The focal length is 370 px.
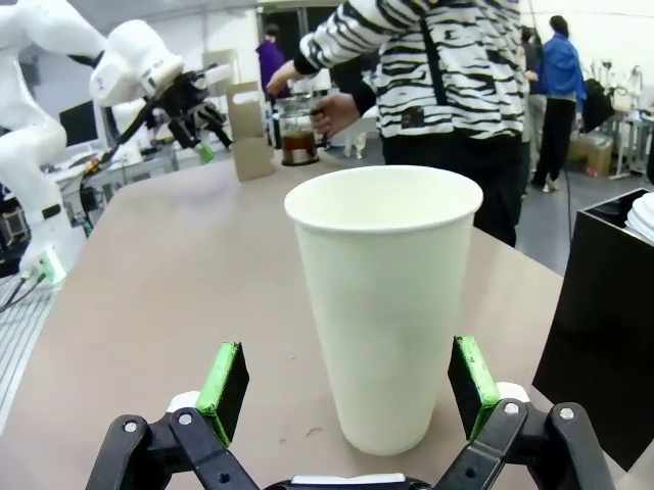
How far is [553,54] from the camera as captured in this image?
99.49 inches

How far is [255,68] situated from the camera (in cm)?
600.7

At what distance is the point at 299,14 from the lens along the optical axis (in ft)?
19.256

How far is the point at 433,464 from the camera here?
20.3cm

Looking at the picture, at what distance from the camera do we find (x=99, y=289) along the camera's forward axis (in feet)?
1.457

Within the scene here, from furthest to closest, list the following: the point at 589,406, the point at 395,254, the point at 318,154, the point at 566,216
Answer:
the point at 566,216
the point at 318,154
the point at 589,406
the point at 395,254

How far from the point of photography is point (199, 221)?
630 millimetres

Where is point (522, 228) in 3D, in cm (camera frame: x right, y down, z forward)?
(139.5, -18.7, 240.8)

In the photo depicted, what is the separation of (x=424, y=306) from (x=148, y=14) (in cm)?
659.3

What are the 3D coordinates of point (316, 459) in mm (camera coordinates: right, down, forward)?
(-7, 134, 217)

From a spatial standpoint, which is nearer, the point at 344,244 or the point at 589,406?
the point at 344,244

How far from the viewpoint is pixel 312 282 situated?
6.58 inches

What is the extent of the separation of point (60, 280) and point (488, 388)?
961 mm

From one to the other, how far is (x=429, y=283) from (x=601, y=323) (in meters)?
0.131

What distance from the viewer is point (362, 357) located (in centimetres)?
16.8

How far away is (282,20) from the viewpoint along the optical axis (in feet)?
19.045

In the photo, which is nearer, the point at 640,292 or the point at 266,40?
the point at 640,292

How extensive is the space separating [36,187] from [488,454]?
3.138 feet

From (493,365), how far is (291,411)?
6.42 inches

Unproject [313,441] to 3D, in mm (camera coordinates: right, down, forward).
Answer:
(-10, 127, 230)

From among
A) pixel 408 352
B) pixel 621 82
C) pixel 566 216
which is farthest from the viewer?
pixel 621 82

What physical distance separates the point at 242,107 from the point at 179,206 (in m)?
0.302

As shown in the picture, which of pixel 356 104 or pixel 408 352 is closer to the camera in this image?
pixel 408 352
